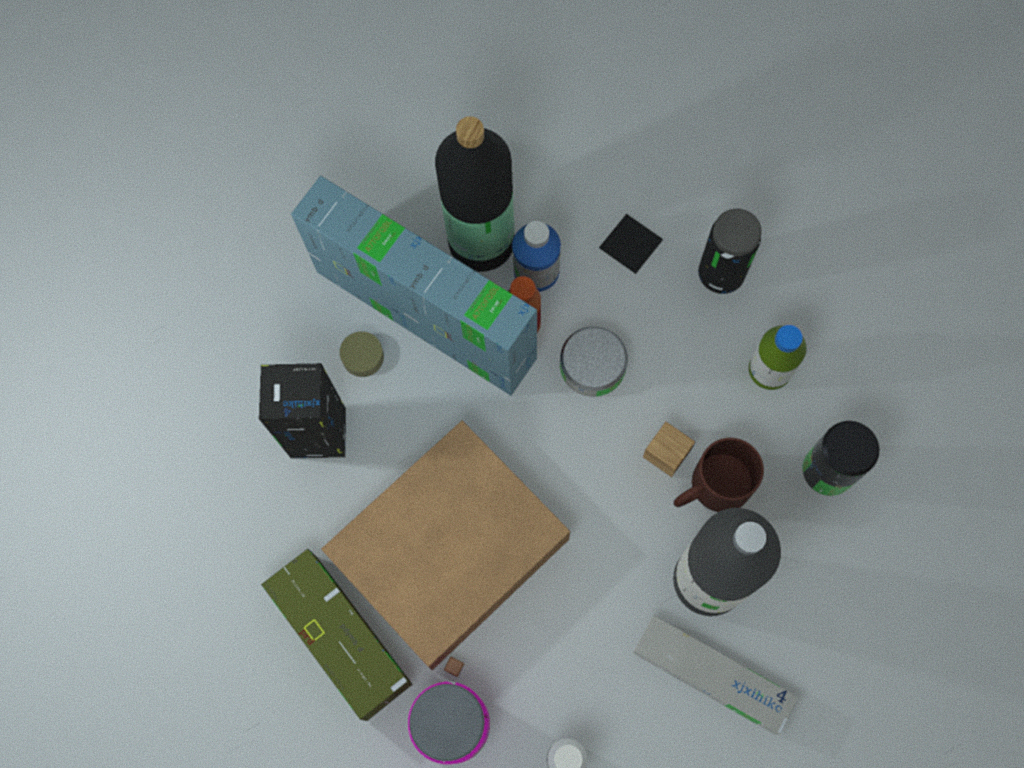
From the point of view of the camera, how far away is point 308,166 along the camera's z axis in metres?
1.71

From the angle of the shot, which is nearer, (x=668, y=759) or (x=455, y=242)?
(x=668, y=759)

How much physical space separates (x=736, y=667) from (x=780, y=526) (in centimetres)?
18.8

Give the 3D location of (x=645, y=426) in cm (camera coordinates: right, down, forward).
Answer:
(16.8, 5.3, 160.5)

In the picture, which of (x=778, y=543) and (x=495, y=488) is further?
(x=495, y=488)

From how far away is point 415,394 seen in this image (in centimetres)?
162.2

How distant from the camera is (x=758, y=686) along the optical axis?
58.15 inches

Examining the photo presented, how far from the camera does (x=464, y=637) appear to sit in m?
1.51

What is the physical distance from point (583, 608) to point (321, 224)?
0.55 meters

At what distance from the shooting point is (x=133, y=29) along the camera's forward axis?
1.78 meters

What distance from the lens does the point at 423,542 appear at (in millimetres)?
1505

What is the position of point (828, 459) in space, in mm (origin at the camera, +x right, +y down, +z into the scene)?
(363, 87, 1466)

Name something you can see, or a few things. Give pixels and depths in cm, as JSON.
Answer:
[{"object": "box", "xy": [302, 410], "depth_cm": 141.6}, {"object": "bottle", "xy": [476, 195], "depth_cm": 144.3}]

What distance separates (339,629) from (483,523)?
0.21 m

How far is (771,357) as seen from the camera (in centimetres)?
152.5

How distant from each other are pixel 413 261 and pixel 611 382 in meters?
0.30

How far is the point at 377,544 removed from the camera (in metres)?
1.50

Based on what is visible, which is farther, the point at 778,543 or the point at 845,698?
the point at 845,698
